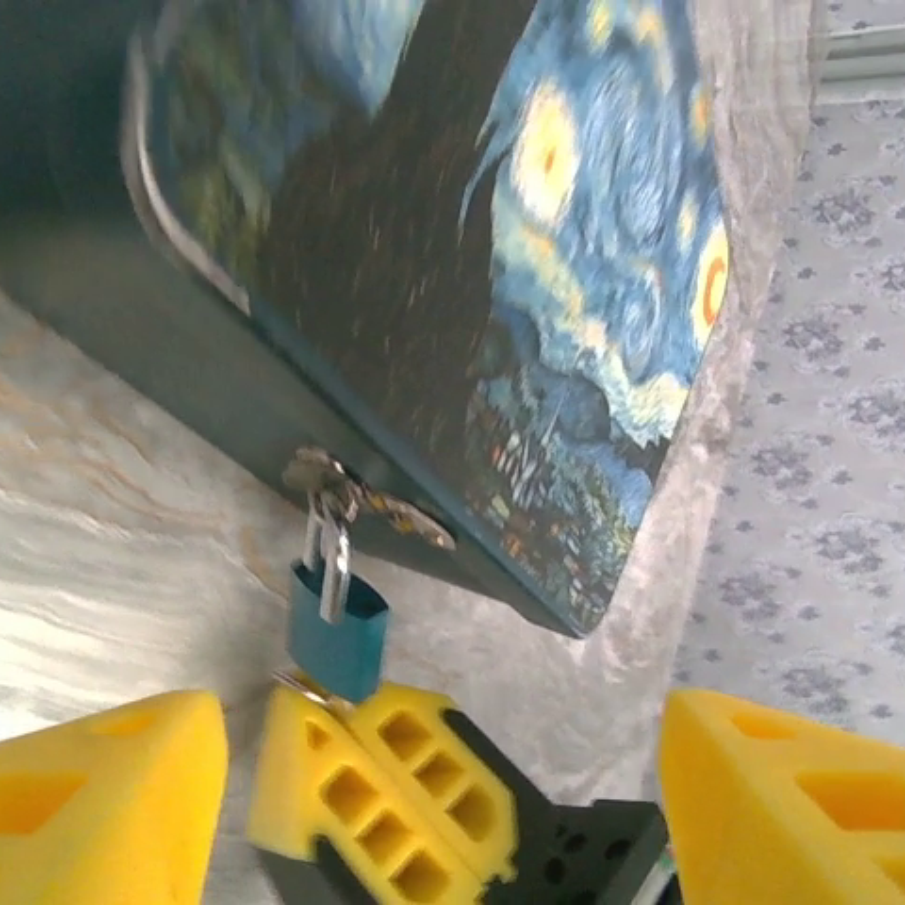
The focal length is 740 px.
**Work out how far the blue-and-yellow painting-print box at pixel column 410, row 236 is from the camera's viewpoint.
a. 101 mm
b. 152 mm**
a

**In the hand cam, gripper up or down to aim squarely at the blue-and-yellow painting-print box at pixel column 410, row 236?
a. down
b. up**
b

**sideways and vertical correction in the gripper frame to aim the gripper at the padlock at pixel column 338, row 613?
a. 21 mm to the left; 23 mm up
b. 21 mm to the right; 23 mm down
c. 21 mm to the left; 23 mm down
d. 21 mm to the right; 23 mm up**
c

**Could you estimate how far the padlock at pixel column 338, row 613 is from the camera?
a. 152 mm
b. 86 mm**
a

